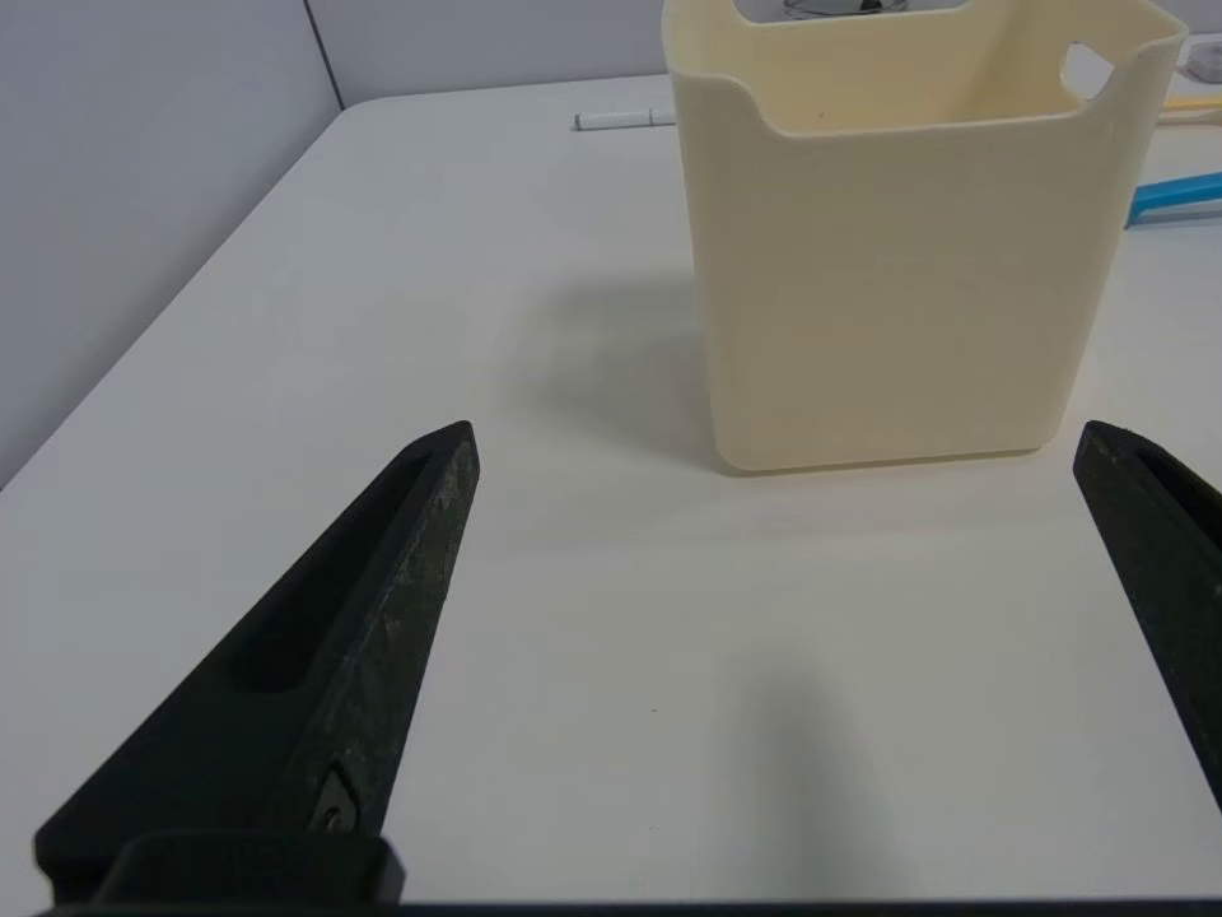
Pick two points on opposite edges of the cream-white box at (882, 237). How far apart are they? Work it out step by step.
True size ≈ 11.5 cm
Opposite edges: (691, 237), (1120, 237)
Size in the image = 1120 − 691 = 429 px
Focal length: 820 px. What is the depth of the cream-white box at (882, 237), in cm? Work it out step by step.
Depth = focal length × true size ÷ size in the image = 820 × 11.5 ÷ 429 = 22.0 cm
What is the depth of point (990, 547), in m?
0.240
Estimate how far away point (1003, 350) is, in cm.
24.4
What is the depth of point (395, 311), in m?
0.367
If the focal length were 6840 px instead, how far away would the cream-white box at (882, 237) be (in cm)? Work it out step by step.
Depth = focal length × true size ÷ size in the image = 6840 × 11.5 ÷ 429 = 183.4 cm
